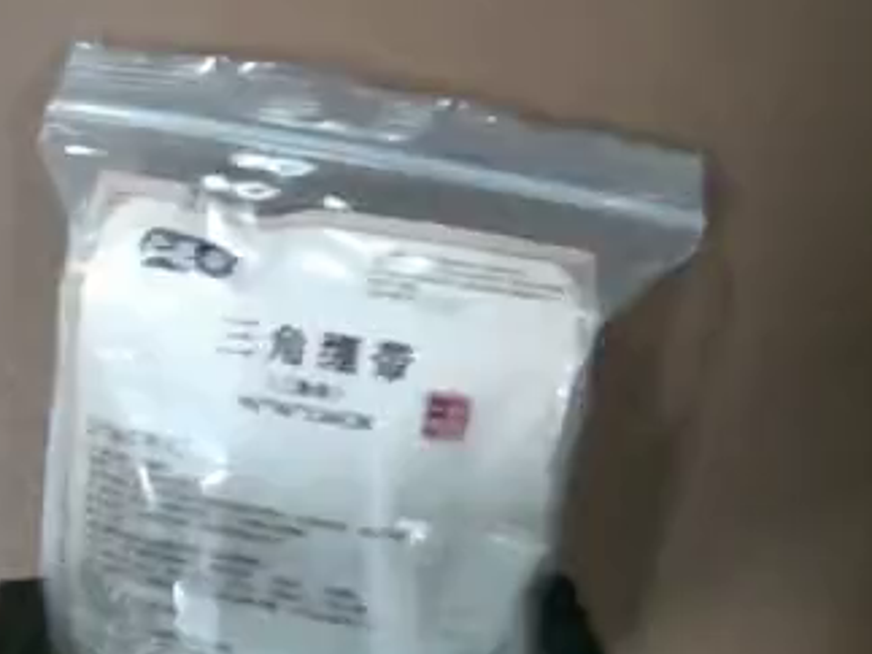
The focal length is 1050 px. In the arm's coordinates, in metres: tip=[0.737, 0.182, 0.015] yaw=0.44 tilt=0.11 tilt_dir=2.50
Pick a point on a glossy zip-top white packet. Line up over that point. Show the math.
Glossy zip-top white packet: pixel (322, 506)
Going straight down, the gripper lands at: (291, 606)
Offset right in the image ~ 0.007 m
Offset up in the image ~ 0.021 m
Image right, in the arm's axes = (cos(yaw), sin(yaw)) = (cos(0.44), sin(0.44)) = (0.905, 0.426)
Image up, in the arm's axes = (-sin(yaw), cos(yaw)) = (-0.426, 0.905)
Move = offset right * image right + offset up * image up = 0.007 * (0.905, 0.426) + 0.021 * (-0.426, 0.905) = (-0.003, 0.022) m
Goal = tip + move = (0.737, 0.182) + (-0.003, 0.022) = (0.734, 0.204) m
Distance to move = sqrt((-0.003)**2 + 0.022**2) = 0.022 m
Lined up to begin with (within 0.02 m)? 0.022 >= 0.02, so no
